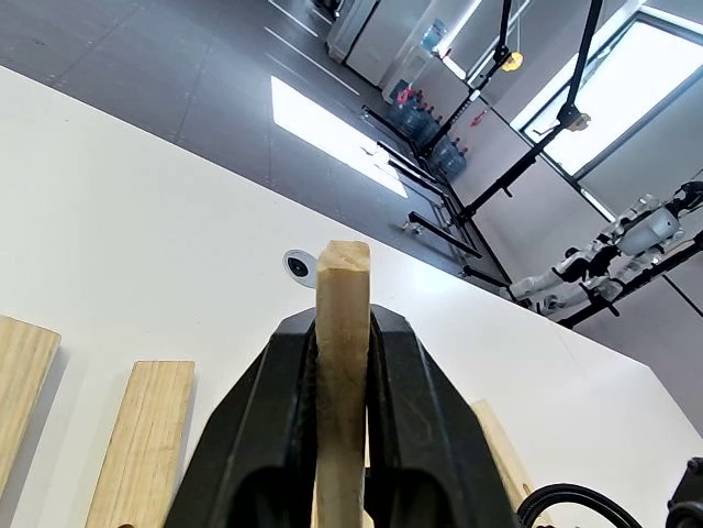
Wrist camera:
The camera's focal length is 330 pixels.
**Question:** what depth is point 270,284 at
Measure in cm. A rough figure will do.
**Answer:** 35

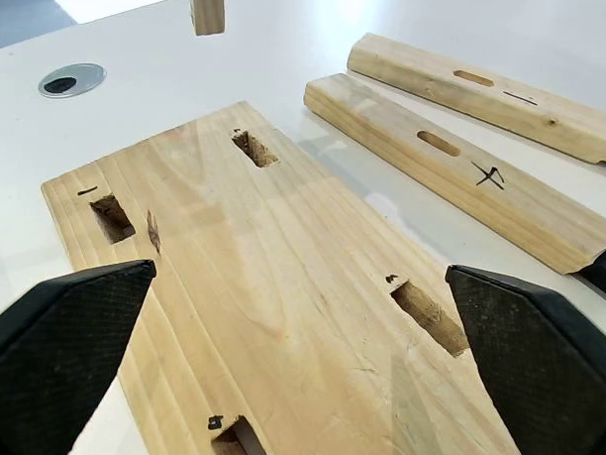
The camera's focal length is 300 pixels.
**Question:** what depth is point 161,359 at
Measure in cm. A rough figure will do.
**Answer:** 12

